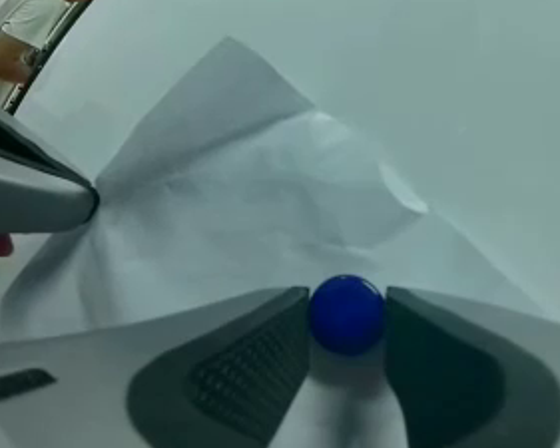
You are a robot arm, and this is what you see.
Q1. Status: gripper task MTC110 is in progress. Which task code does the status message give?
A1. MTC110

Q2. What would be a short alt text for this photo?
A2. Gripper holding a round blue object near white paper

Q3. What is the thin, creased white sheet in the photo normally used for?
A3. It is normally used for writing, drawing or printing on.

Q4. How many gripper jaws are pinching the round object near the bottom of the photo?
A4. Two

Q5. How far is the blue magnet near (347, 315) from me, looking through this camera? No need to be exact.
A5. approximately 120mm

